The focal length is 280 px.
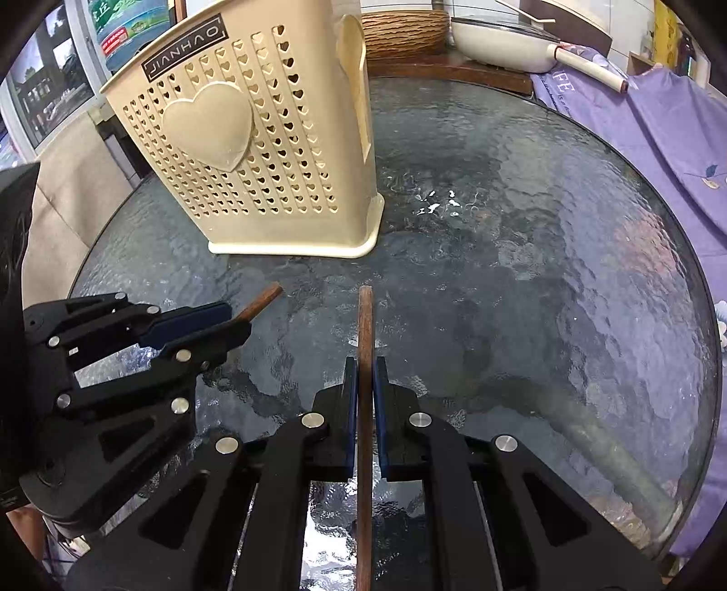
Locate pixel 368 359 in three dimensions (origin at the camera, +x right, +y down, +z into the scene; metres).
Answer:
(0.003, 0.030, 0.128)

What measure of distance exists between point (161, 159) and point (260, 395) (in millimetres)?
149

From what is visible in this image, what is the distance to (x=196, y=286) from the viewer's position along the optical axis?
18.4 centimetres

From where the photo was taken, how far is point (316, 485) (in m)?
0.107

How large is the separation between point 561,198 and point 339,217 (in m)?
0.189

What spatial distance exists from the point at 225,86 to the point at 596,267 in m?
0.240

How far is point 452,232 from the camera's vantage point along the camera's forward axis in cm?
17.6

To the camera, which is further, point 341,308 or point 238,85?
point 341,308

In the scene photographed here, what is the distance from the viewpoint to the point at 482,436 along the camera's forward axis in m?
0.109

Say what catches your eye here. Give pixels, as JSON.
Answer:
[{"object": "white pan", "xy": [505, 41]}, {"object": "woven basket", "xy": [404, 32]}]

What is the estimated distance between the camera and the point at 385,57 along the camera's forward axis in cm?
51.7

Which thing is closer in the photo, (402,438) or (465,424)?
(402,438)

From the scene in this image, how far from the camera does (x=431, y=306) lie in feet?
0.492

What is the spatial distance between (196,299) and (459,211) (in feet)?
0.653

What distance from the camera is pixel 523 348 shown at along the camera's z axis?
0.128 metres

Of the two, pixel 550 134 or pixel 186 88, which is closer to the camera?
pixel 186 88

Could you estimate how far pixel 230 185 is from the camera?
0.137 meters

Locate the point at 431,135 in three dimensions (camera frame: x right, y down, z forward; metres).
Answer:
(0.073, -0.167, 0.256)
